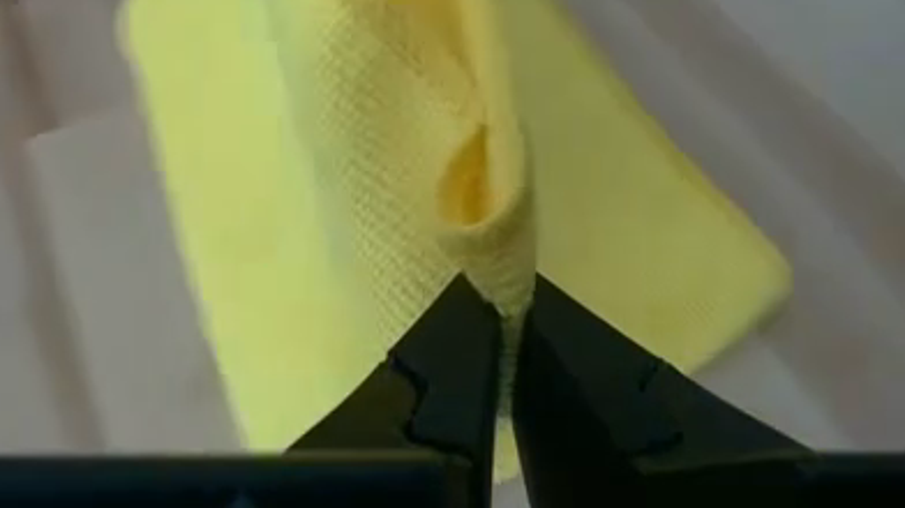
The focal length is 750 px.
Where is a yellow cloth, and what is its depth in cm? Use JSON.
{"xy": [361, 56], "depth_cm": 13.7}
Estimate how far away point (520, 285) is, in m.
0.097
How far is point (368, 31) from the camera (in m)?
0.137
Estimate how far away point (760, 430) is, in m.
0.062
